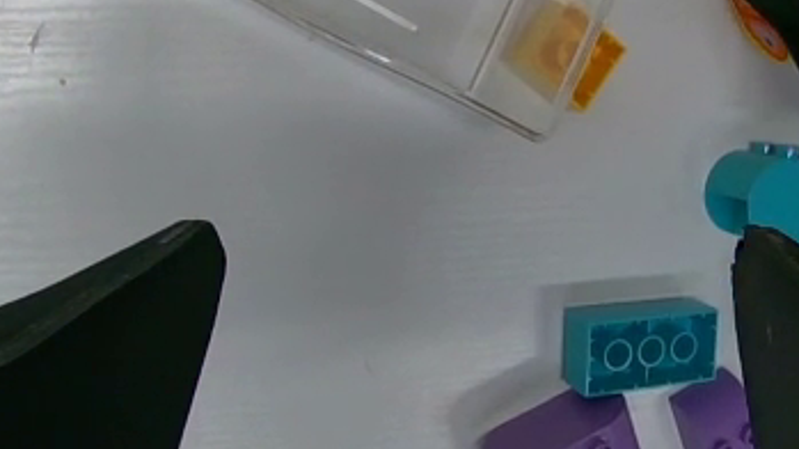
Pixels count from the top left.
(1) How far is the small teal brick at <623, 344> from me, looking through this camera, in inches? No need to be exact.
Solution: Roughly 15 inches from the viewpoint.
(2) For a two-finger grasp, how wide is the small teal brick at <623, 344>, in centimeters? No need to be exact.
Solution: About 4 centimeters across.
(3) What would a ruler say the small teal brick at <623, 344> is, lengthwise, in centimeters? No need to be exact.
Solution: Around 7 centimeters long.
